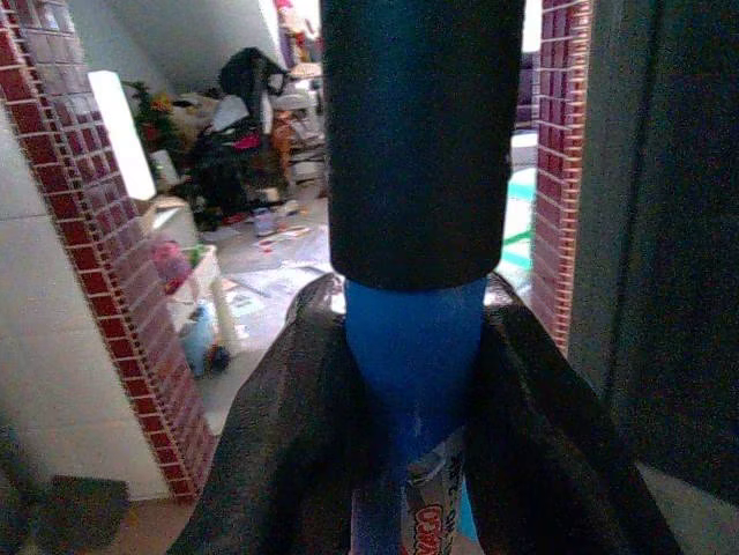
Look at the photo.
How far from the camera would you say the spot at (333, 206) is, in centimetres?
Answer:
6.3 cm
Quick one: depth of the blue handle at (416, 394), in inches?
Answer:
2.6 in
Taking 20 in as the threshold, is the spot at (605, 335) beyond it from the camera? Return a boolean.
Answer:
True
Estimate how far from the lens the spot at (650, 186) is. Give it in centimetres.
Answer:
74.5 cm
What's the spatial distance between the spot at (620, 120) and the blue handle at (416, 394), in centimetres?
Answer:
80.8 cm
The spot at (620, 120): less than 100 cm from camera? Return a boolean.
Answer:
True
